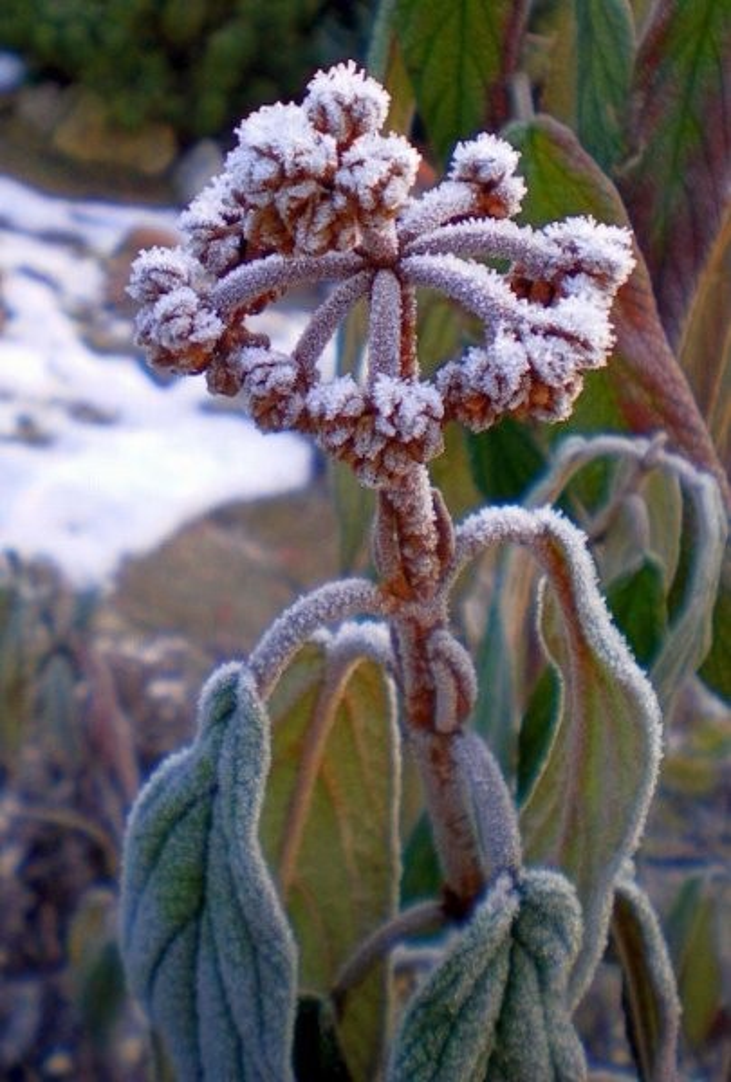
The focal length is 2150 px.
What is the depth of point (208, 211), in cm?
23.9
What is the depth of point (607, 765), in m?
0.277
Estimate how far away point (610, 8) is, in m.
0.308
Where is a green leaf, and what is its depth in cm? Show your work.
Location: (591, 743)
Opposite edges: (573, 527), (580, 996)
Size in pixels = √((580 − 573)² + (996 − 527)²) = 469 px
Real size ≈ 6.0 cm
Distance = focal length × real size ÷ size in pixels = 2150 × 6.0 ÷ 469 = 27.5 cm
